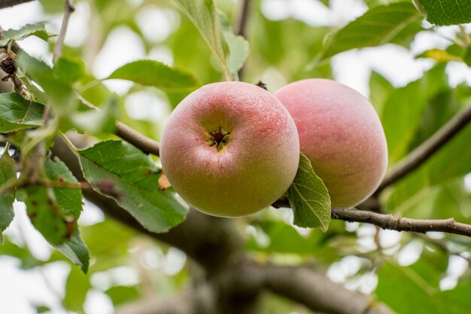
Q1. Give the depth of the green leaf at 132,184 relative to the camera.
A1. 19.7in.

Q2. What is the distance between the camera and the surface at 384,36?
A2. 23.4in.

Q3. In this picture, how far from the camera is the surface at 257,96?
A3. 17.6in.

